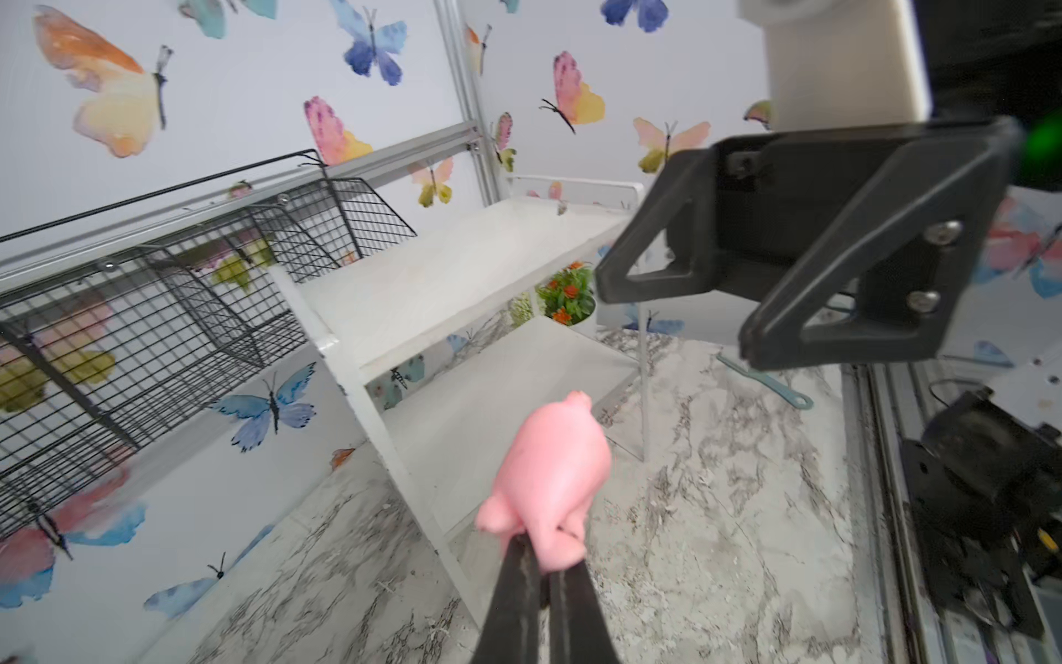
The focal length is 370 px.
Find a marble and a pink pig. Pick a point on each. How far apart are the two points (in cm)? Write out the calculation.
Marble: at (720, 551), depth ≈ 42.8 cm
Pink pig: at (551, 510), depth ≈ 8.0 cm
Gap in the image plane ≈ 28.6 cm
Depth gap = 42.8 − 8.0 = 34.8 cm
Distance = √(gap in the image plane² + depth gap²) = √(28.6² + 34.8²) = 45.0 cm
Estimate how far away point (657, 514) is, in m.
0.475
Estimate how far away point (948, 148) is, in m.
0.086
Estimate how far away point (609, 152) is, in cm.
67.6
